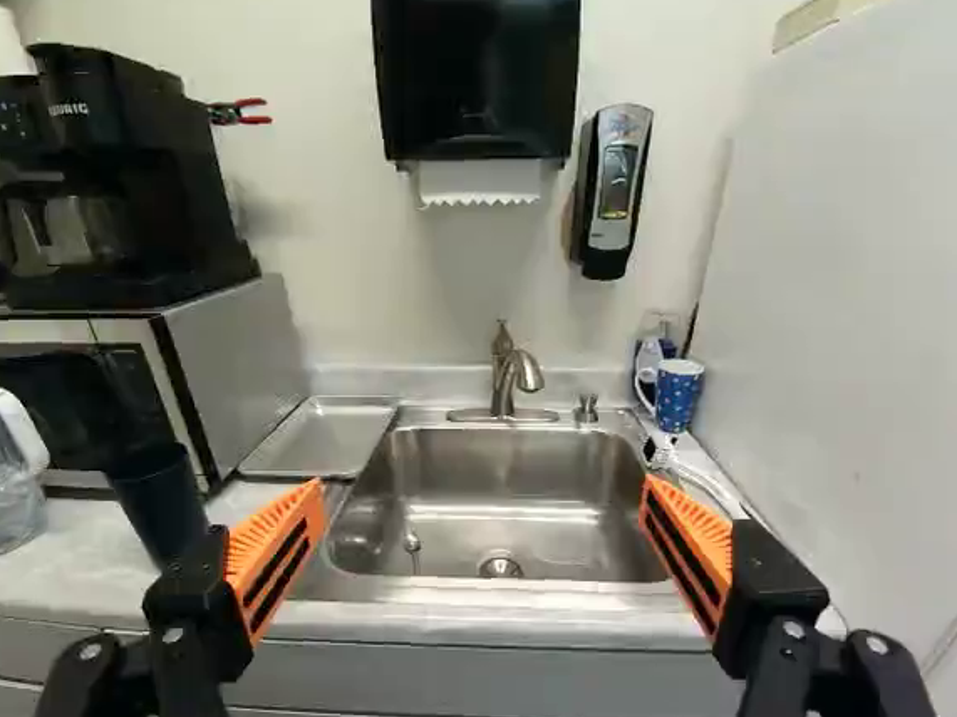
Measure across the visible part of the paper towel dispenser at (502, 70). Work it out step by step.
True size ≈ 26.2 cm
Edge pixels: (377, 70), (577, 70)
Size in pixels = 577 - 377 = 200 px
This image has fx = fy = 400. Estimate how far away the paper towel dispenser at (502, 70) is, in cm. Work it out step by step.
Depth = focal length * true size / size in pixels = 400 * 26.2 / 200 = 52.4 cm
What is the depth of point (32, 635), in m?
0.49
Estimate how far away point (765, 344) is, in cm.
58.6
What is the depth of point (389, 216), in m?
0.80
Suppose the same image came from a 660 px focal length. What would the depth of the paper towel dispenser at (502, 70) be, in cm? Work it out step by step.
Depth = focal length * true size / size in pixels = 660 * 26.2 / 200 = 86.5 cm
